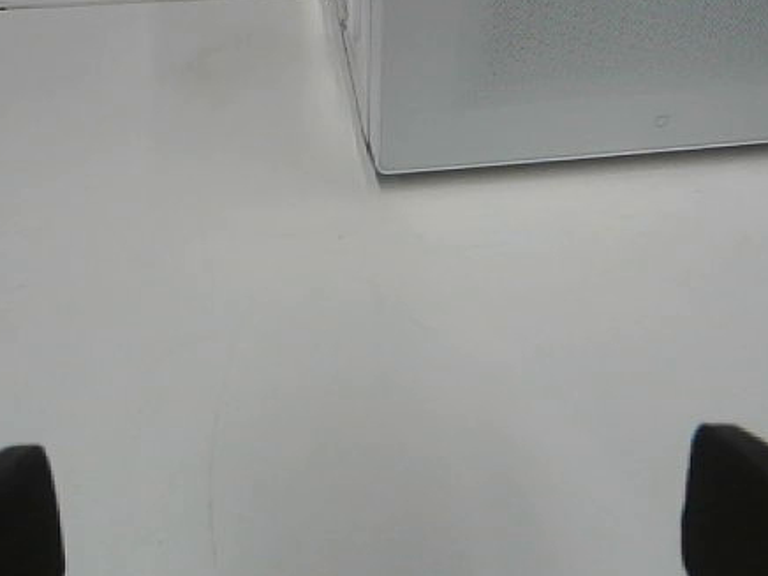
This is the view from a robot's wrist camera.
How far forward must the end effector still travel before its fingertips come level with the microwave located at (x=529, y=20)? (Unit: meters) 0.375m
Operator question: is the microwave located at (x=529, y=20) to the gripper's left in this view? No
